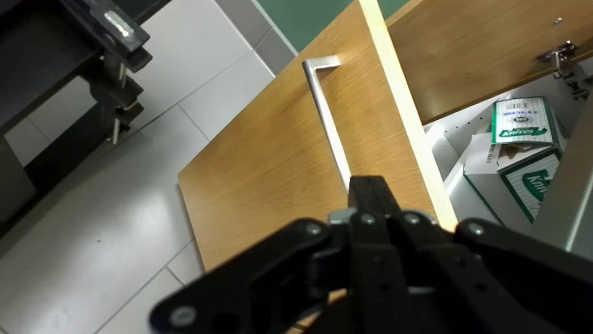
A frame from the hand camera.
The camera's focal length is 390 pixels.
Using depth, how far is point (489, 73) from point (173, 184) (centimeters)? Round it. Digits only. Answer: 69
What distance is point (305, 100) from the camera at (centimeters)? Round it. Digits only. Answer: 40
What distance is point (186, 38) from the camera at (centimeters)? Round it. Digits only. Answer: 104
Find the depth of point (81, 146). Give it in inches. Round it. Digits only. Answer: 31
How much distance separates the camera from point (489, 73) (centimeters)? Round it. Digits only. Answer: 72
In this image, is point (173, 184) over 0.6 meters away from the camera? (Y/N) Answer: Y
